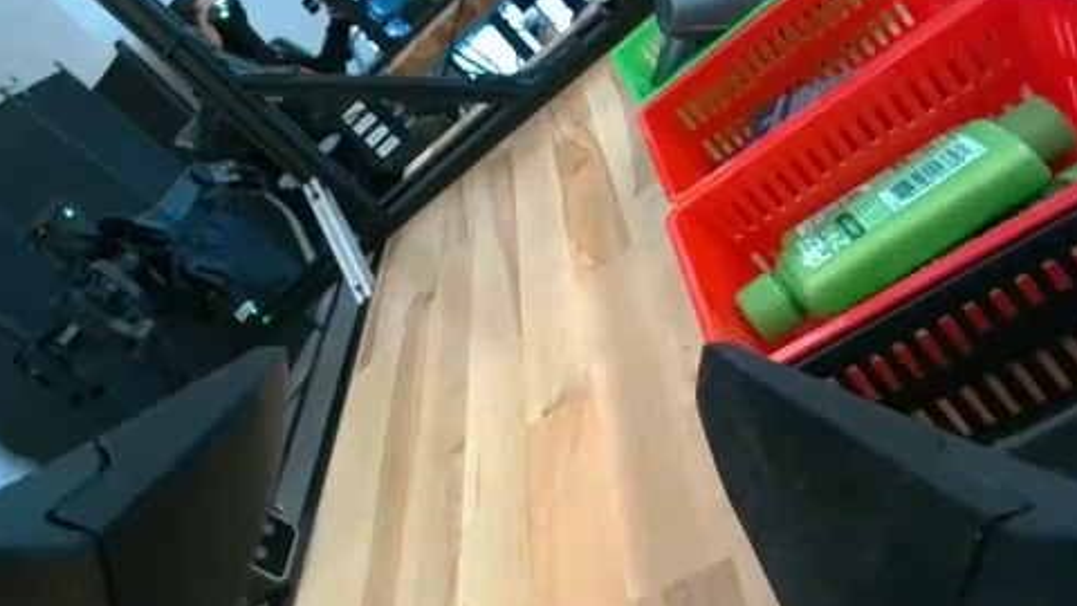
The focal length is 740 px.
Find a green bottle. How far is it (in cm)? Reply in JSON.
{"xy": [905, 198], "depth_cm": 23.5}
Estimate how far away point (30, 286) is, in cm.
260.2
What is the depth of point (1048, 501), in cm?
6.4
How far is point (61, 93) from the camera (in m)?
3.319
